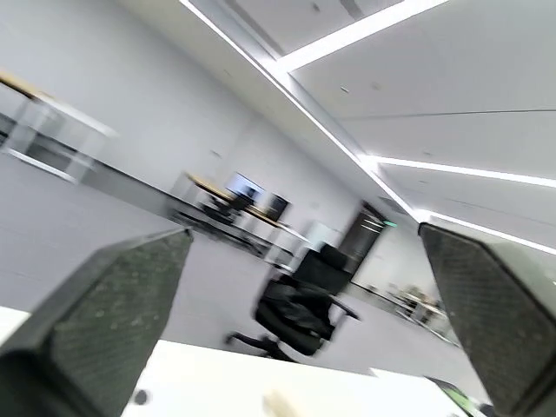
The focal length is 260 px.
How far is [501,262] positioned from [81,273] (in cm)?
9.3

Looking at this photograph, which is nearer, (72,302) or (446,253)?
(72,302)

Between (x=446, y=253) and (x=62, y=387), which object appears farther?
(x=446, y=253)

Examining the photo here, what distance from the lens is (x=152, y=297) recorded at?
7.1 centimetres

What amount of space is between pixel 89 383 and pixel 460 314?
91 millimetres

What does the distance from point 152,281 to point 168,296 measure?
0.040 ft

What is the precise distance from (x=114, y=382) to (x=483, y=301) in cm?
8.8

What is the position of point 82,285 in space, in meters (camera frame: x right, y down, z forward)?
(-0.040, 0.013, 0.052)

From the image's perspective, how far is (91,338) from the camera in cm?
5.2

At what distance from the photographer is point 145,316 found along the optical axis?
67 millimetres

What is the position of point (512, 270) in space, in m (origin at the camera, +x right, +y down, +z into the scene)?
(0.051, 0.011, 0.058)

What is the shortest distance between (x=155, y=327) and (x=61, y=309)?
2.8 cm

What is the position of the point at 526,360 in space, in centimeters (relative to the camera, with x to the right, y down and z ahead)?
(5.1, 2.9, 5.4)

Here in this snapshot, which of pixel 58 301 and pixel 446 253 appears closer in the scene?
pixel 58 301

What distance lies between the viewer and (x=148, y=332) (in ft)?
0.227

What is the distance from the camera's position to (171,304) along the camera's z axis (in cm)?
8.3

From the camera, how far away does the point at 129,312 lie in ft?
0.202

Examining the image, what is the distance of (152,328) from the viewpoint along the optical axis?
0.071 m

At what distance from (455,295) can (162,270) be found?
3.33 inches

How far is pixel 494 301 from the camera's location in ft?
0.202

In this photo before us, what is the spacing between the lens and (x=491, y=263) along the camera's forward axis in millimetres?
62
